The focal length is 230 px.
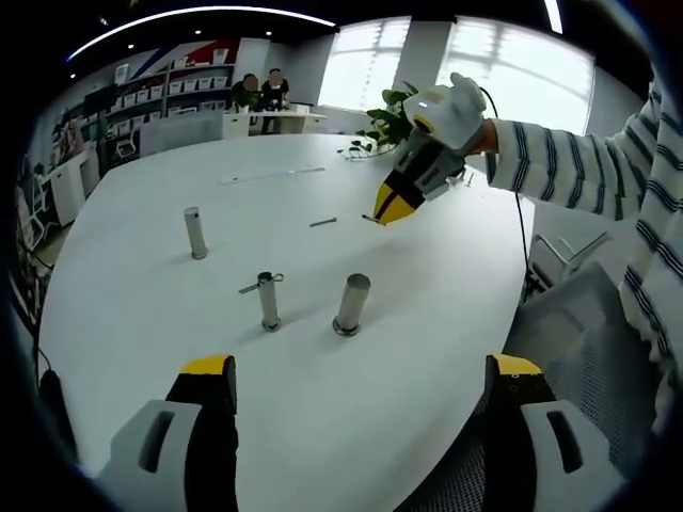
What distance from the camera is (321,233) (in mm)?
343

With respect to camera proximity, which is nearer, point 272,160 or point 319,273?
point 319,273

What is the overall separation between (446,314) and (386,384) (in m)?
0.13

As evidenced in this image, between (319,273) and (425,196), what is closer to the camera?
(425,196)

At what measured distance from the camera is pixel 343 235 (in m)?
0.35

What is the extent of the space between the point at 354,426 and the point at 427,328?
136mm

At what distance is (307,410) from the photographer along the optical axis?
0.483 ft

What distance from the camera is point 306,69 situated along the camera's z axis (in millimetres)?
3269

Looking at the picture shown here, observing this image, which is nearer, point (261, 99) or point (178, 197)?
point (178, 197)

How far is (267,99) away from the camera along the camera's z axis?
2.67 metres

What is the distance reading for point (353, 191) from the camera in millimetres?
505

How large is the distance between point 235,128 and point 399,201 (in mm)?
2872

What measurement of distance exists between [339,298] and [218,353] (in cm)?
14.2

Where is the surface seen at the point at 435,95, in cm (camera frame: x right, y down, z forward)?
(7.6, -16.0, 16.6)

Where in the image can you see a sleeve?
(597, 170)

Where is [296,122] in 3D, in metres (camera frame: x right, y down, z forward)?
(-0.900, -2.067, 2.834)

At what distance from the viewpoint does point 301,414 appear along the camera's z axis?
14.3 cm

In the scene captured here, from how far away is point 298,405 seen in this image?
0.15 m
